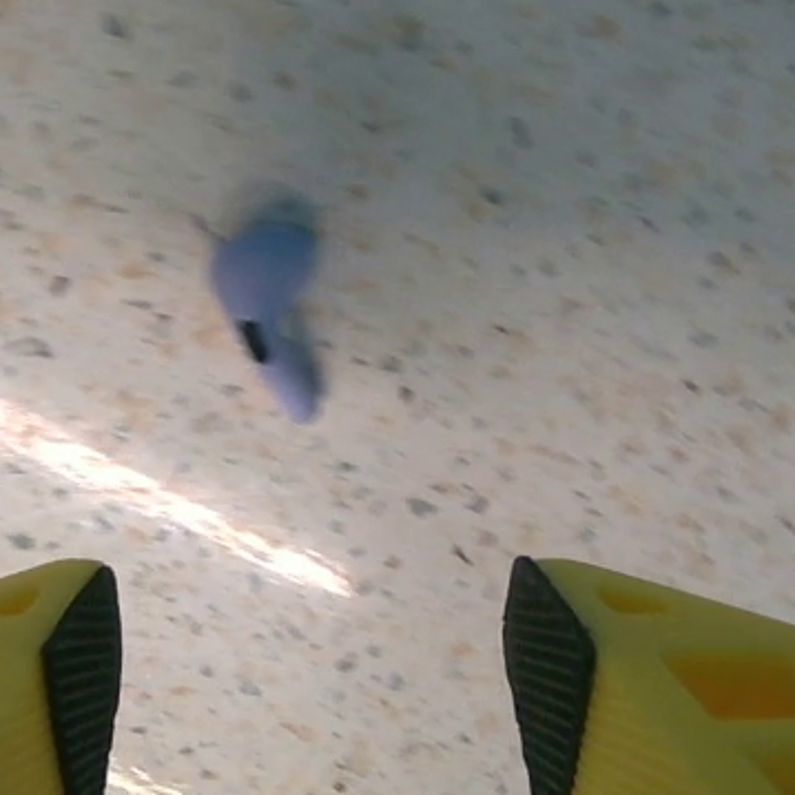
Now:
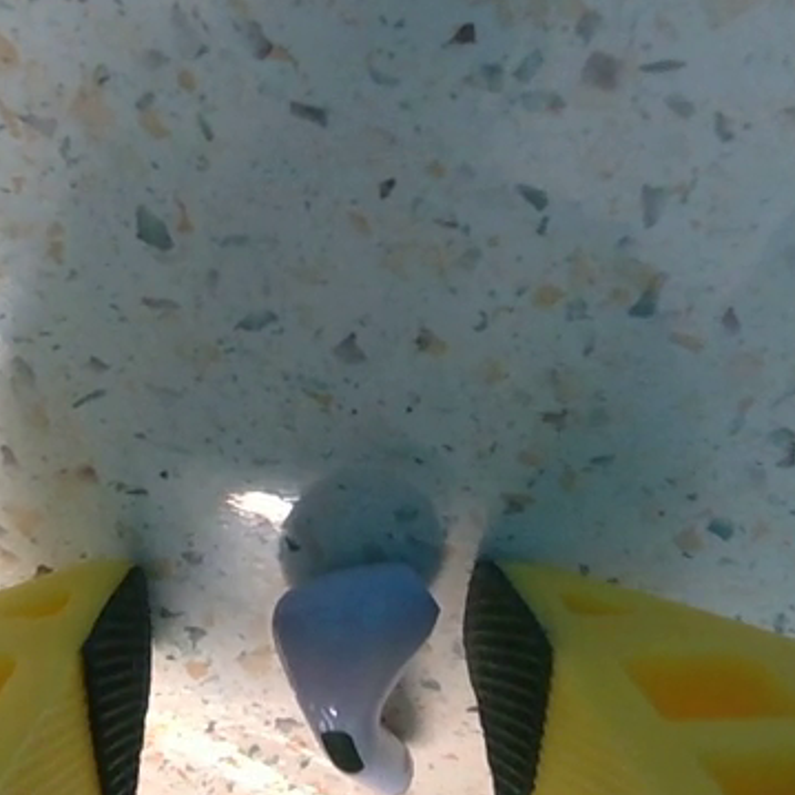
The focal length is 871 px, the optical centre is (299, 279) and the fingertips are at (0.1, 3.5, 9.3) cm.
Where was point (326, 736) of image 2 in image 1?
[238, 323]
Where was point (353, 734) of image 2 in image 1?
[257, 322]
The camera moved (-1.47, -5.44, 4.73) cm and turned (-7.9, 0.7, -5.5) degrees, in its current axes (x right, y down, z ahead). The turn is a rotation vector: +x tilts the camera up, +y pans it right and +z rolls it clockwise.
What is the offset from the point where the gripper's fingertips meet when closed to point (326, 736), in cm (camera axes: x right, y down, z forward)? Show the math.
Match in image 1: (238, 323)
Lens distortion: small
Without the rotation = (238, 323) rotated by (7.9, -0.7, 5.5) degrees = (229, 196)
Disparity in y = 196 − 736 = -540 px
Pixels from centre = 196 − 279 = -83 px
Depth = (focal length × move down − pixels from centre × move ahead) / disparity = (871 × (-5.44) − (-83) × 4.73) / (-540) = (-4738.24 − (-392.59)) / (-540) = -4345.65 / (-540) = 8.0 cm
Right of the camera = (x − centre x) × depth / focal length = (326 − 299) × 8.0 / 871 = 0.2 cm
Down from the camera = (y − centre y) × depth / focal length = (736 − 279) × 8.0 / 871 = 4.2 cm
Offset = (right, down, depth) − fingertips = (0.2, 4.2, 8.0) − (0.1, 3.5, 9.3) = (0.1, 0.7, -1.3) cm
Would closing now pinch that exact spot? yes
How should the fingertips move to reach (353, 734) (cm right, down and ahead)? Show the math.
Match in image 1: (257, 322)
Lens distortion: small
Without the rotation = (257, 322) rotated by (7.9, -0.7, 5.5) degrees = (248, 197)
Disparity in y = 197 − 734 = -537 px
Pixels from centre = 197 − 279 = -82 px
Depth = (focal length × move down − pixels from centre × move ahead) / disparity = (871 × (-5.44) − (-82) × 4.73) / (-537) = (-4738.24 − (-387.86)) / (-537) = -4350.38 / (-537) = 8.1 cm
Right of the camera = (x − centre x) × depth / focal length = (353 − 299) × 8.1 / 871 = 0.5 cm
Down from the camera = (y − centre y) × depth / focal length = (734 − 279) × 8.1 / 871 = 4.2 cm
Offset = (right, down, depth) − fingertips = (0.5, 4.2, 8.1) − (0.1, 3.5, 9.3) = (0.4, 0.7, -1.2) cm
Would closing now pinch that exact spot? yes
